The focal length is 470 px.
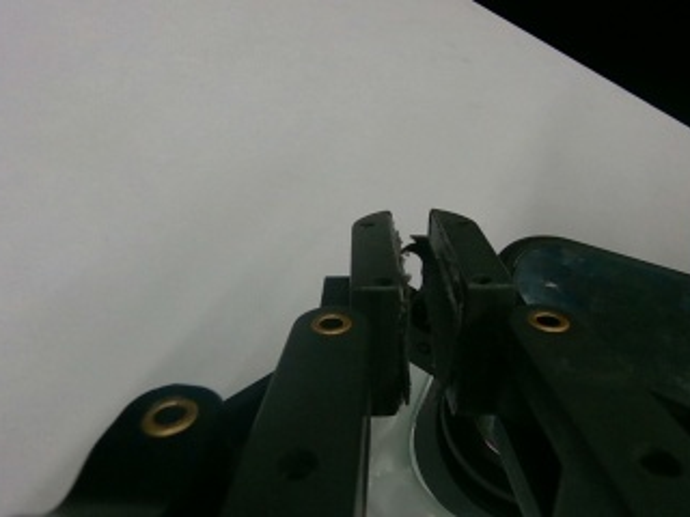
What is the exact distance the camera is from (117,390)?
167mm

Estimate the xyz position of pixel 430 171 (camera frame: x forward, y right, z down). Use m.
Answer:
(0.281, 0.052, -0.053)

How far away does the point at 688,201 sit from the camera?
0.35m

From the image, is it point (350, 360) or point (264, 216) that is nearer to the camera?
point (350, 360)

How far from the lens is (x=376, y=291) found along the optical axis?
0.08m

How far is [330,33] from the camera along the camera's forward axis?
0.34 m

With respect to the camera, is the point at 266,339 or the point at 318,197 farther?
the point at 318,197

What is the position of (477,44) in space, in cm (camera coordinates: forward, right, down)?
(39.4, 11.4, -18.5)

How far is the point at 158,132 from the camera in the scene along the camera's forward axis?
0.785 ft

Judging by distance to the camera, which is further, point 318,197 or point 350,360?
point 318,197

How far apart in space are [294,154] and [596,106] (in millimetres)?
288

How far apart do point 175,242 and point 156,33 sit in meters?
0.15

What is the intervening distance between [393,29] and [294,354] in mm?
360

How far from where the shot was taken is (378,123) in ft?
0.96

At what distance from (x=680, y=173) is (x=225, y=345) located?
38.5cm

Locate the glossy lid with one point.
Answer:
(656,313)

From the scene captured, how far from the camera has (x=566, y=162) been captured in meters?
0.33

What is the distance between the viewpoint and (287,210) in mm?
234
